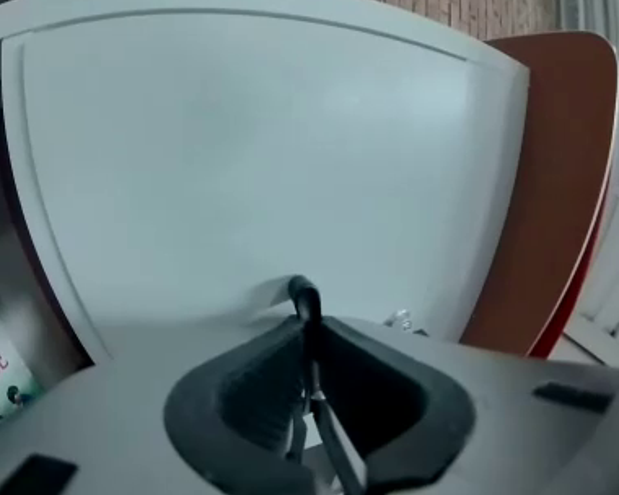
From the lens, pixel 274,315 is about 13 centimetres away.
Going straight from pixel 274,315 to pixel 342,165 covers 8 centimetres.
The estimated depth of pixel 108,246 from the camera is 7 centimetres.
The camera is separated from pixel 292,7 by 5 centimetres.
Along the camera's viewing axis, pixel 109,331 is 9 centimetres out.
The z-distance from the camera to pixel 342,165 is 9 centimetres.
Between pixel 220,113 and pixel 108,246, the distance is 6 centimetres.
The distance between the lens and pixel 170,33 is 5 centimetres.
